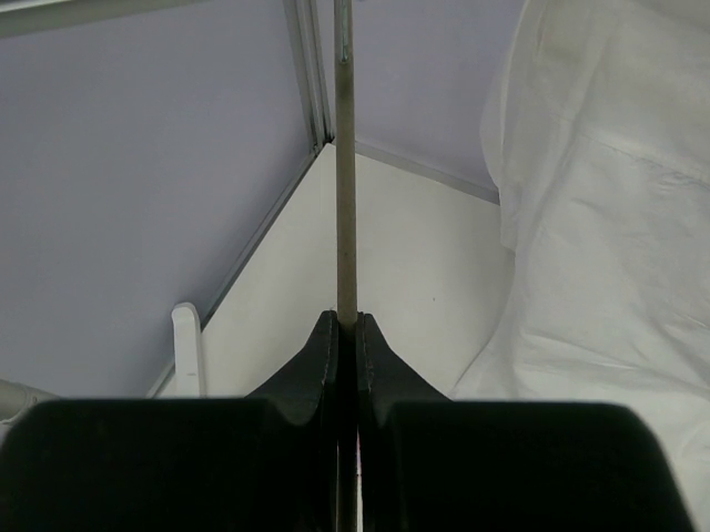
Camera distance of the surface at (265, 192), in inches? 26.4 inches
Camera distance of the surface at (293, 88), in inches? 24.5 inches
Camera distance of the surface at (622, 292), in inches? 13.5 inches
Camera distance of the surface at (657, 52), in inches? 9.1 inches
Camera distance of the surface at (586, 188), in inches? 11.8 inches
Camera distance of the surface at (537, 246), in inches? 13.9 inches
